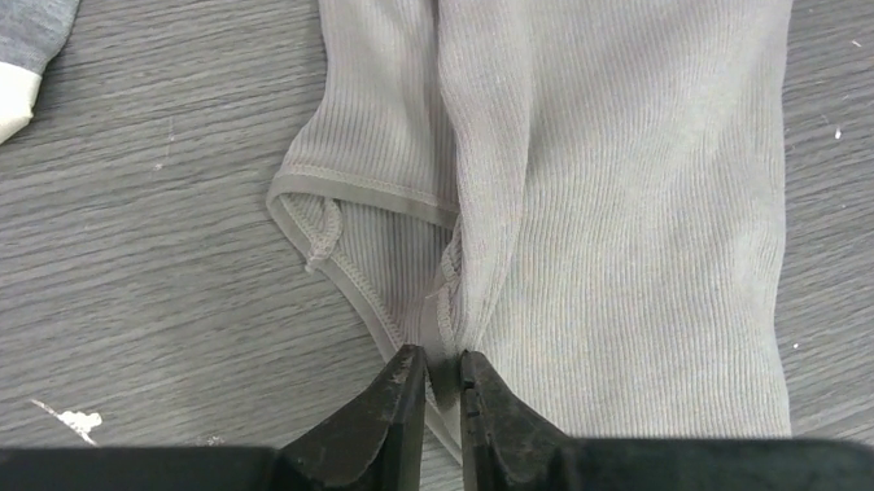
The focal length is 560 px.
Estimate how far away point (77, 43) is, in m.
0.160
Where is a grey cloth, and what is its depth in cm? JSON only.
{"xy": [527, 193], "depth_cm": 16.5}
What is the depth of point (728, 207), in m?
0.180
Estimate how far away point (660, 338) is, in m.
0.178
